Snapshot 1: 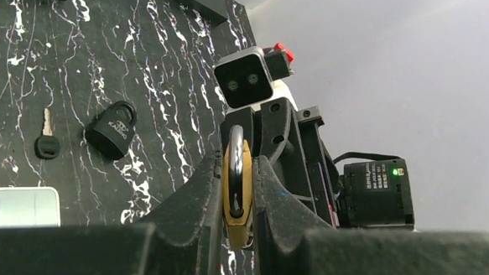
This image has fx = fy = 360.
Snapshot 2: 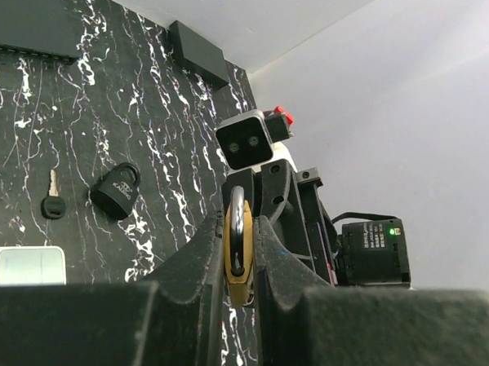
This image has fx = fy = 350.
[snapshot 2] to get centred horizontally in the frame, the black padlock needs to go right.
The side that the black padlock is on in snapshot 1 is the left.
